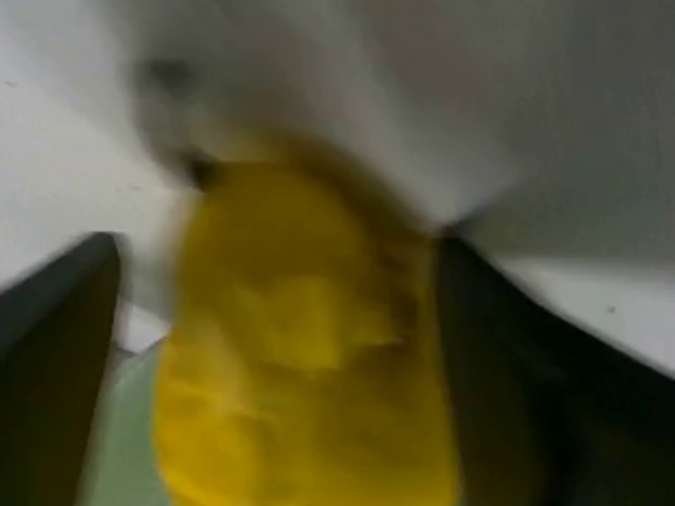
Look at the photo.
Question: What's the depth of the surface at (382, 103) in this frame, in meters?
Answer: Close to 0.106 meters.

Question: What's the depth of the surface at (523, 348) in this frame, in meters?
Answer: Close to 0.094 meters.

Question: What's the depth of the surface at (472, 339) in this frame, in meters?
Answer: Close to 0.110 meters.

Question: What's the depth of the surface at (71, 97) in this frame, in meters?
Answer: Close to 0.134 meters.

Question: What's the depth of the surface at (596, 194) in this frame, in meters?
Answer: Close to 0.114 meters.

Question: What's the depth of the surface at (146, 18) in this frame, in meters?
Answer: Close to 0.101 meters.

